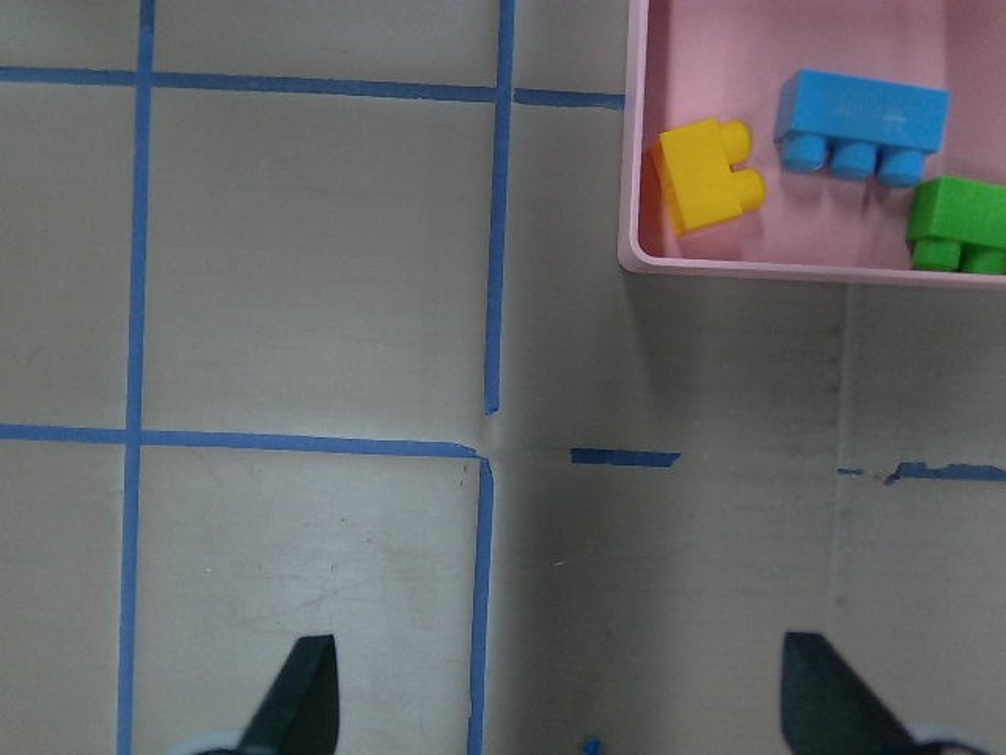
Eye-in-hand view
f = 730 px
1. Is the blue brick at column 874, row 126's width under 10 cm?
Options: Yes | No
Yes
